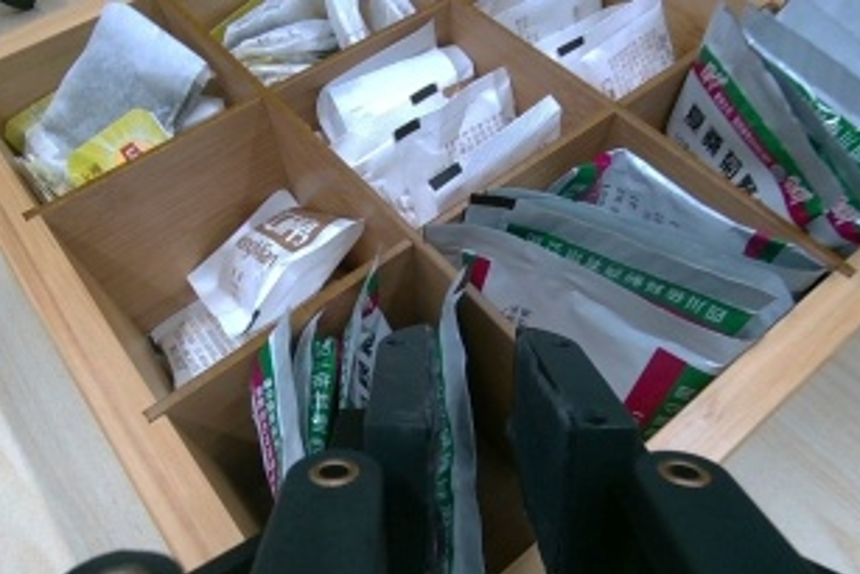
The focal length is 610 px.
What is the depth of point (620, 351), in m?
0.14
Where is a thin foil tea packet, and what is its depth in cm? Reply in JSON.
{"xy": [273, 264], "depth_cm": 16.4}
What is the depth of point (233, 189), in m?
0.19
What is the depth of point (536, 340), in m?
0.09
